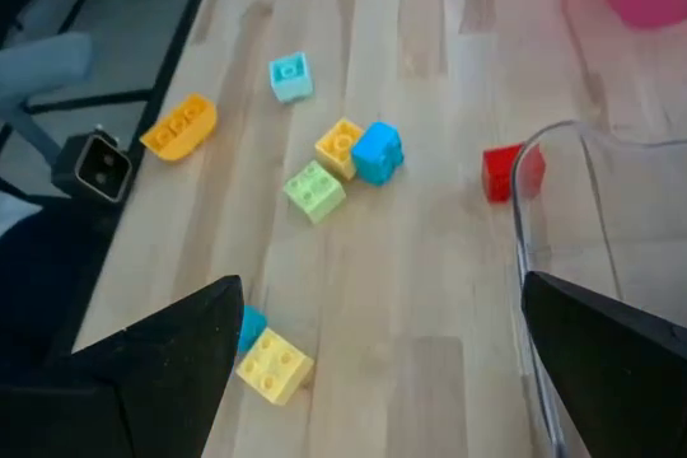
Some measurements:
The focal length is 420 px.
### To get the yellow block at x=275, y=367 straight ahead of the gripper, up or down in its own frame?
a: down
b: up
a

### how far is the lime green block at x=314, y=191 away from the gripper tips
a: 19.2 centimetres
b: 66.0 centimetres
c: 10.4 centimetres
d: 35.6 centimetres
a

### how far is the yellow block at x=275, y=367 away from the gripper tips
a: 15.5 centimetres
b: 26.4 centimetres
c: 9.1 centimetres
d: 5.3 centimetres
a

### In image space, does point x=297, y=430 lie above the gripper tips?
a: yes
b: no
b

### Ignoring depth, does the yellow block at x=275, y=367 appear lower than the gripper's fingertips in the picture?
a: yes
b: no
a

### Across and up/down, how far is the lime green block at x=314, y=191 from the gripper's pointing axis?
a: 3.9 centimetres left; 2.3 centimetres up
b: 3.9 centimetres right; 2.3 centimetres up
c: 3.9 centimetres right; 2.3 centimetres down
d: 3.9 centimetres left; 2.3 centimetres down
d

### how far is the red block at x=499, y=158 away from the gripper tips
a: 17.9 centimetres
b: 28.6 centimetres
a

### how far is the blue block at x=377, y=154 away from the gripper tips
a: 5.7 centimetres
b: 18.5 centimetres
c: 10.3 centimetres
b

